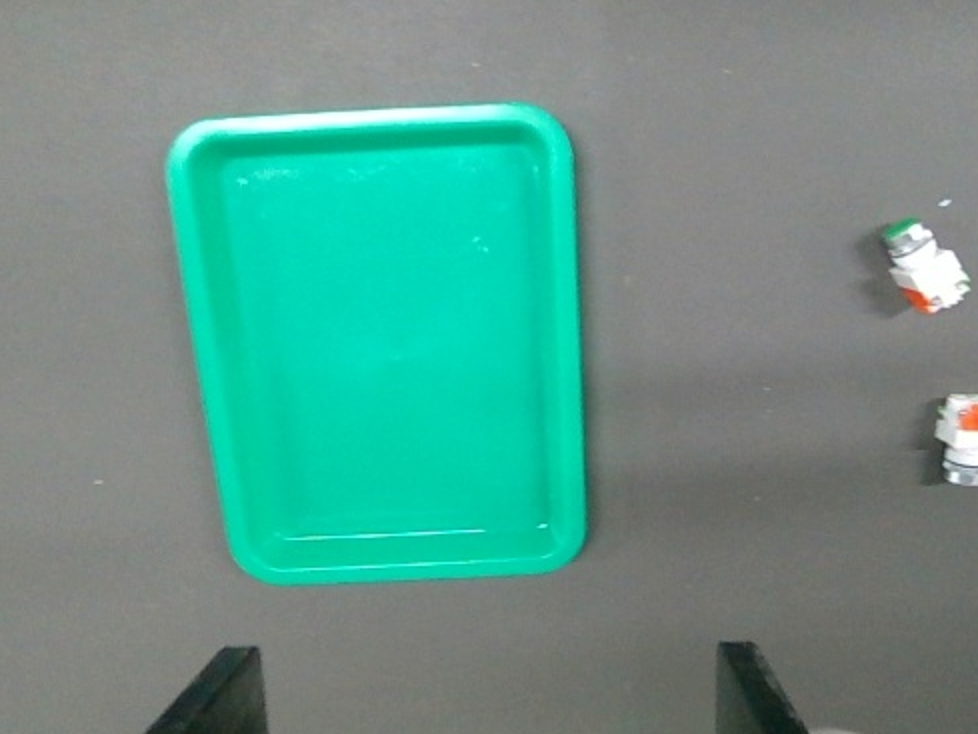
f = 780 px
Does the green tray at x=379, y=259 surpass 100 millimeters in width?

Yes

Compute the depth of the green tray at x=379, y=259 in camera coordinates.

0.542 meters

